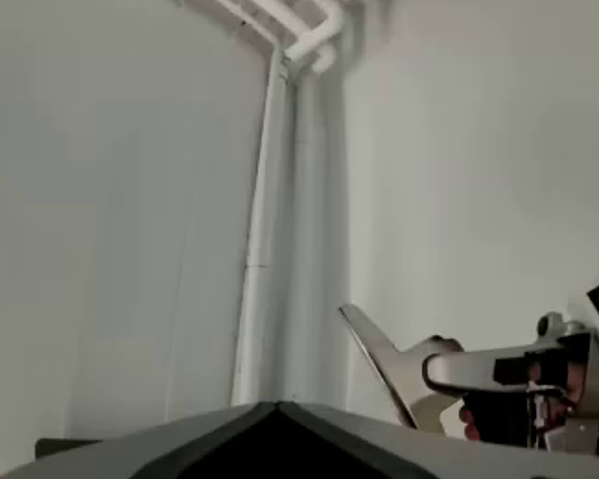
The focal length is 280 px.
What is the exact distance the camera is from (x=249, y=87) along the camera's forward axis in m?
1.320

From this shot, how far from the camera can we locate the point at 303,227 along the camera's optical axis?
124.0 centimetres

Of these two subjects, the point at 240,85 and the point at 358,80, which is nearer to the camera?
the point at 240,85

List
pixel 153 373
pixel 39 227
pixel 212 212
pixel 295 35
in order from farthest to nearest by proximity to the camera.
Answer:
1. pixel 295 35
2. pixel 212 212
3. pixel 153 373
4. pixel 39 227

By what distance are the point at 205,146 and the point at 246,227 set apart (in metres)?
0.363

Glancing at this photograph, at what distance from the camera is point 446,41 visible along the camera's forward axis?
134.4 cm

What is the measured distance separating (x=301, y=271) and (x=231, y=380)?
51.7 centimetres

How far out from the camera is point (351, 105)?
164.5cm

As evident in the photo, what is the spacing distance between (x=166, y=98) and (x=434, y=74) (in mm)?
1318

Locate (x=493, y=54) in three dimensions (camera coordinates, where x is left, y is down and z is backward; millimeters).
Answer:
(-975, -951, -1156)

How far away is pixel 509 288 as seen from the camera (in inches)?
34.31

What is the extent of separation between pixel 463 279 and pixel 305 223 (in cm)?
69.0

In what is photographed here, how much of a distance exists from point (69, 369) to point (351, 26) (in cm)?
260.6

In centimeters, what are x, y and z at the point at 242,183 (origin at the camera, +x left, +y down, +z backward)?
(23.6, -23.9, -114.7)

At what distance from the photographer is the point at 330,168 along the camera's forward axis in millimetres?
1560

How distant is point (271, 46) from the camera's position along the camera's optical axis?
4.720 feet

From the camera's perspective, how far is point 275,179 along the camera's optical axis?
117.8 cm

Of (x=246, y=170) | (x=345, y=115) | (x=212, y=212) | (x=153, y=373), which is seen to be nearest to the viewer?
(x=153, y=373)

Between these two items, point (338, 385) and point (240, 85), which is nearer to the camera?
point (338, 385)

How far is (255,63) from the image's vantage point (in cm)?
140.2

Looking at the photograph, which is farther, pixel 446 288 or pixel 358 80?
pixel 358 80

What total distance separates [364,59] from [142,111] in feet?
4.826

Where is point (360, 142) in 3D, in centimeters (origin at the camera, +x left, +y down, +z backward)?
(-33.5, -53.4, -150.9)
